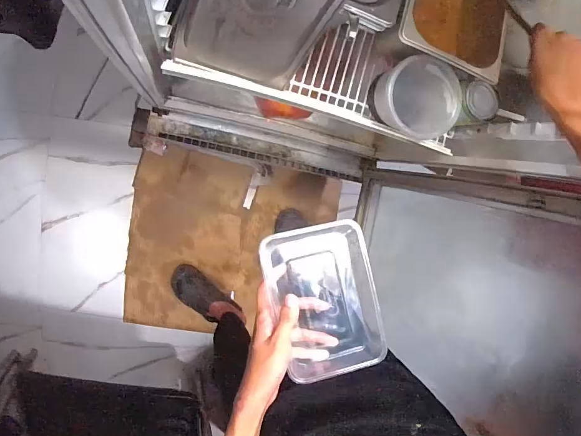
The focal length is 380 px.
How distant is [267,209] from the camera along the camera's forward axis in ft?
3.95

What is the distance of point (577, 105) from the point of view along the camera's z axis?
0.28m

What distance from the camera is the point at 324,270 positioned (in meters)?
0.46

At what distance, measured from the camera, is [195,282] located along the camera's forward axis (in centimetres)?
114.6

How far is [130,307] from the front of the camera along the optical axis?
45.15 inches

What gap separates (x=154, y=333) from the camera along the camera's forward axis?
1.16m

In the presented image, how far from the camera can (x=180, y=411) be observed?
1078 mm

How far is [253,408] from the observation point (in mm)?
363

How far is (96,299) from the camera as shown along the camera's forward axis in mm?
1131
